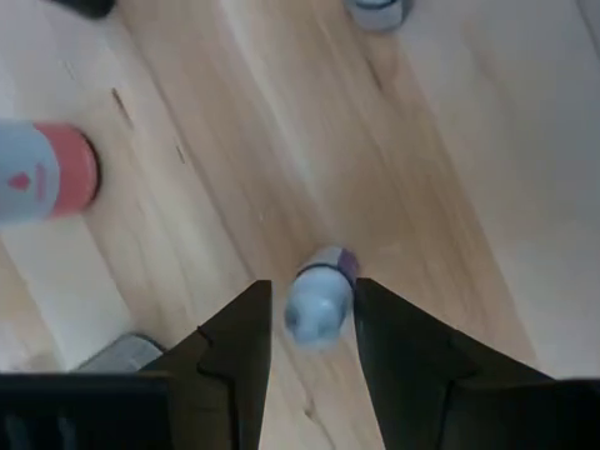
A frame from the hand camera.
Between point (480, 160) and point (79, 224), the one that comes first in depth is point (480, 160).
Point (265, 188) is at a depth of 14.0 cm.
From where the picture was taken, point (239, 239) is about 14.6 cm away.
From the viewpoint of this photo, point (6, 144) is 11.3 cm away.
